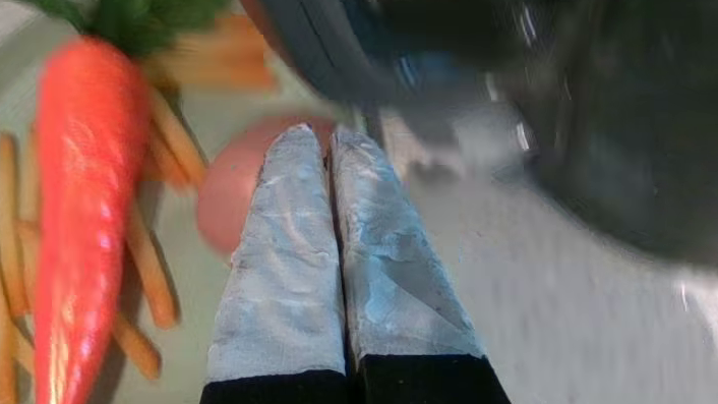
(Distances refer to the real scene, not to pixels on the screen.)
1. what is distance between the spot at column 107, row 53 and the spot at column 111, row 265
Around 79 mm.
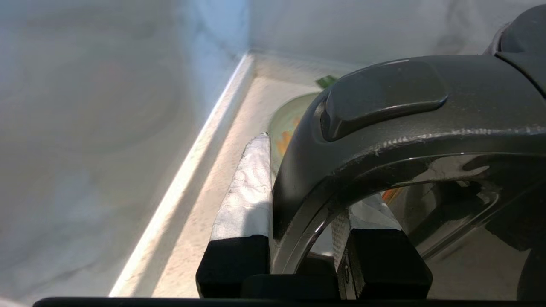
2. what is distance between the spot at column 83, row 149 and the spot at column 113, row 39
Around 67 mm.
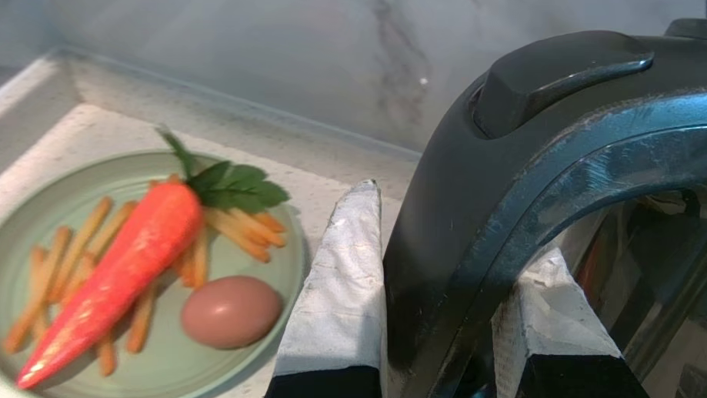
3. what is distance between the spot at column 411, row 123 and the spot at column 660, row 104
Around 301 mm.
